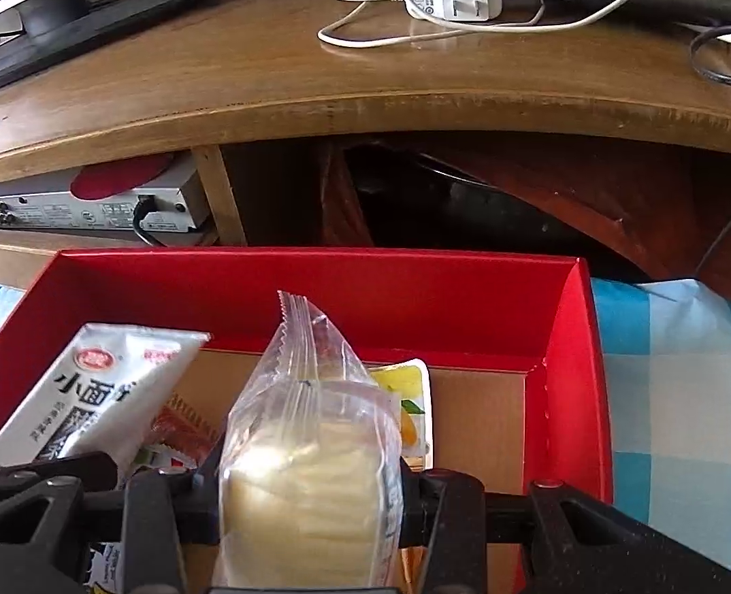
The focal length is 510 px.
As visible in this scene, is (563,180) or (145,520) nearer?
(145,520)

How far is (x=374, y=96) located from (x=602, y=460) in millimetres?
160

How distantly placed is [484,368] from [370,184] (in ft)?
0.449

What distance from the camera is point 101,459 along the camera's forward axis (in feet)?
0.502

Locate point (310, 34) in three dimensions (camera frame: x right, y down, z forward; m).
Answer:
(-0.029, -0.159, 0.276)

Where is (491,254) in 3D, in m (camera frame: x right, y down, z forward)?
(0.055, -0.019, 0.216)

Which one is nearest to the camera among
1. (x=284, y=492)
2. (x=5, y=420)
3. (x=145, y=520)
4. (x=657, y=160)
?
(x=145, y=520)

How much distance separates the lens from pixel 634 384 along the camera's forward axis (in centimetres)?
23.0

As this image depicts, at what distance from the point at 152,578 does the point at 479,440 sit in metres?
0.191

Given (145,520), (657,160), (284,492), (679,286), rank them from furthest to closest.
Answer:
1. (657,160)
2. (679,286)
3. (284,492)
4. (145,520)

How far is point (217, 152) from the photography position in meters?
0.265

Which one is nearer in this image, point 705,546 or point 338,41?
point 705,546

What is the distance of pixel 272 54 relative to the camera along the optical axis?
25.8 cm

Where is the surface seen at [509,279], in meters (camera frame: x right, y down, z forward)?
(0.064, -0.008, 0.219)

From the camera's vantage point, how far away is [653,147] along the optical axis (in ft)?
0.974

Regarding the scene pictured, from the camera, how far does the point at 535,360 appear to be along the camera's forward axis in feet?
0.817

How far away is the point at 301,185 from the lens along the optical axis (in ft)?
1.068

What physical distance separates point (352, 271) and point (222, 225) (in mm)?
116

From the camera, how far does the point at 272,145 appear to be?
0.298 m

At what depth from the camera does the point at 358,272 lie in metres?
0.232

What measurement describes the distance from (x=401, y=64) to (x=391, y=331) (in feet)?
0.427

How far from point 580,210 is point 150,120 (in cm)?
23.7

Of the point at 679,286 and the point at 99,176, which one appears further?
the point at 99,176
